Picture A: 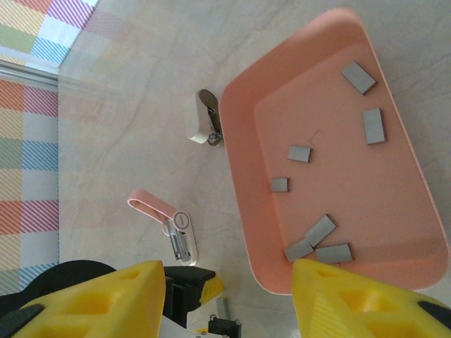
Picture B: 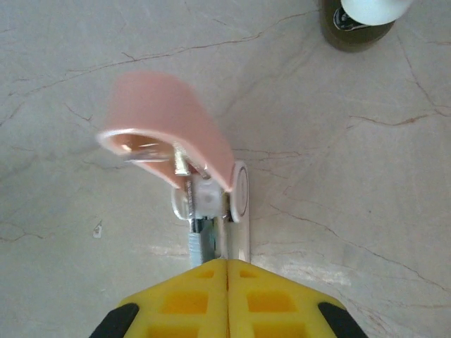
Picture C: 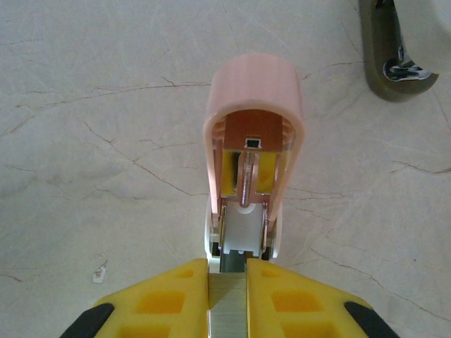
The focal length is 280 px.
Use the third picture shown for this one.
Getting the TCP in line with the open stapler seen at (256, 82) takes 0.5 cm right and 6.4 cm up.
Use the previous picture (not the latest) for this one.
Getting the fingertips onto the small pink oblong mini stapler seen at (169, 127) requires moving 1.5 cm left, 5.1 cm up and 0.0 cm forward.
